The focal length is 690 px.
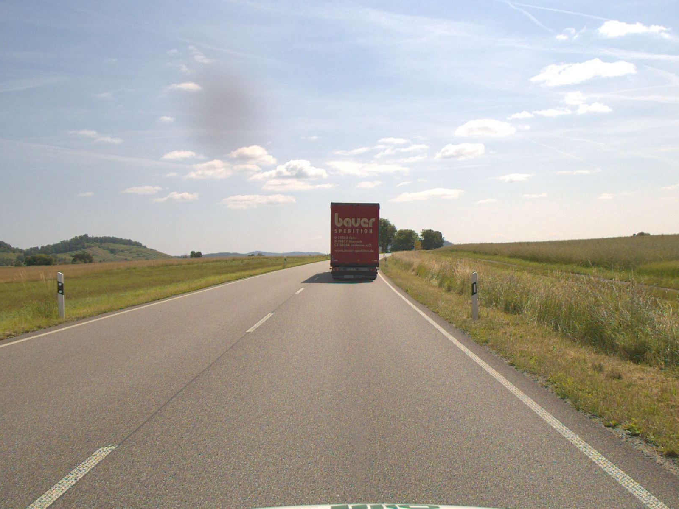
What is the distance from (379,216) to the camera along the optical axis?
114 ft

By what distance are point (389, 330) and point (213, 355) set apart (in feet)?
14.6

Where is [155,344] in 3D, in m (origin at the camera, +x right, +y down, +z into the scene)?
(-3.05, 1.42, 11.37)

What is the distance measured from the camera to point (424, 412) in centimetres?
665

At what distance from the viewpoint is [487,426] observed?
20.1 feet

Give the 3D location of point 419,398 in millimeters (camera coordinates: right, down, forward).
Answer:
(832, 1442, 7174)

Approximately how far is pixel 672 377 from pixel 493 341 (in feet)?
12.1

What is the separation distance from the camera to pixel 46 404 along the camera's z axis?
695 cm

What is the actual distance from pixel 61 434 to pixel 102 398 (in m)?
1.51

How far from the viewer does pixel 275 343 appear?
37.6 feet

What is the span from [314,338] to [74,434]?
22.2ft

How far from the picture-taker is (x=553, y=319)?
1415 cm

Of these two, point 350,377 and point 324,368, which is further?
point 324,368

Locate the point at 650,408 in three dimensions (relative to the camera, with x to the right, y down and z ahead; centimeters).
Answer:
(306, 145, 672)

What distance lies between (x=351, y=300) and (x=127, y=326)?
892 cm

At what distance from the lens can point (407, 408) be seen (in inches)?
272

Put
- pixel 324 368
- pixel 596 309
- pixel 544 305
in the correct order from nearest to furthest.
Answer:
pixel 324 368, pixel 596 309, pixel 544 305

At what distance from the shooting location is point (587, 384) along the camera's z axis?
7.98 m

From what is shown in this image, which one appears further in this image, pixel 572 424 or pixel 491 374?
pixel 491 374

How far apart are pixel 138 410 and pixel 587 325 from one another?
27.3 feet

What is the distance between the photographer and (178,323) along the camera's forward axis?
14.7 meters

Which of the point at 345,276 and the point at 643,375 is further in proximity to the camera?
the point at 345,276

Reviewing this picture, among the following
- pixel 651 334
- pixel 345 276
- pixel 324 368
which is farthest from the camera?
pixel 345 276
